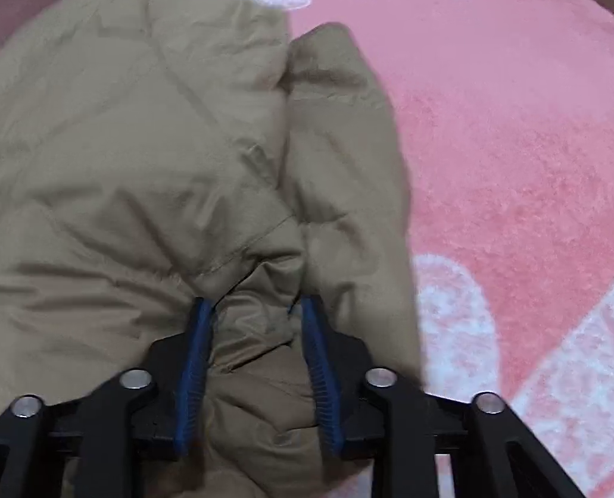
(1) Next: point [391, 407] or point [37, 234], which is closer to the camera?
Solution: Between point [391, 407] and point [37, 234], the one more in the foreground is point [391, 407].
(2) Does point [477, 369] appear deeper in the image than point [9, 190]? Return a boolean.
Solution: true
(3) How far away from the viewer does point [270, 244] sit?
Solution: From where the picture was taken, point [270, 244] is about 11.7cm away.
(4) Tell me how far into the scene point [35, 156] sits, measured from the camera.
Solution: From where the picture was taken, point [35, 156] is about 10.5cm away.
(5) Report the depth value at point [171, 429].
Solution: The distance between the camera and point [171, 429] comes out to 6.4cm.
